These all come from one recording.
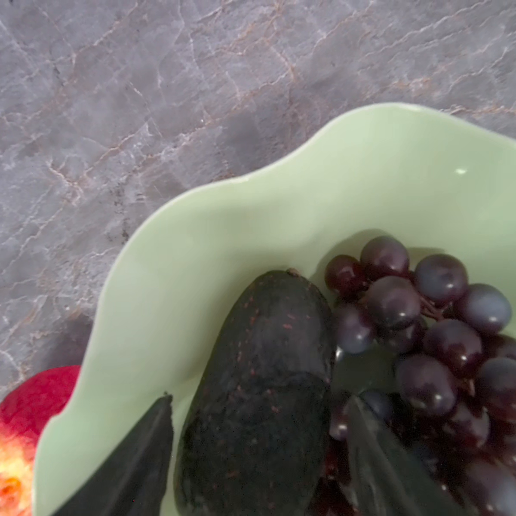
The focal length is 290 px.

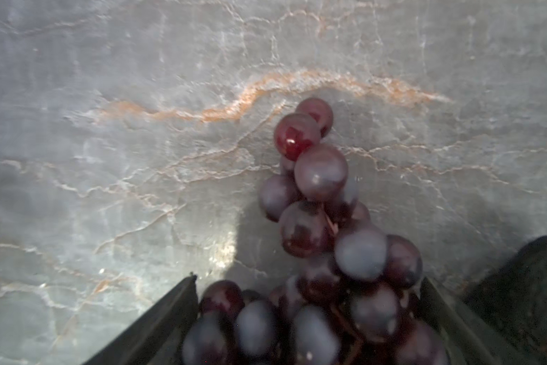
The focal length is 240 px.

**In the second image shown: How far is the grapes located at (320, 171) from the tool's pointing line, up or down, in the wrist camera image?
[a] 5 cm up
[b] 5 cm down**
a

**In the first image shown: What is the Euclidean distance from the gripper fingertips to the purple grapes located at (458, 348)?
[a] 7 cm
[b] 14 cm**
a

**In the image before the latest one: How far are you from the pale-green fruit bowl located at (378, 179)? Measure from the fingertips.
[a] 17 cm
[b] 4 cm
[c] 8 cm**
c

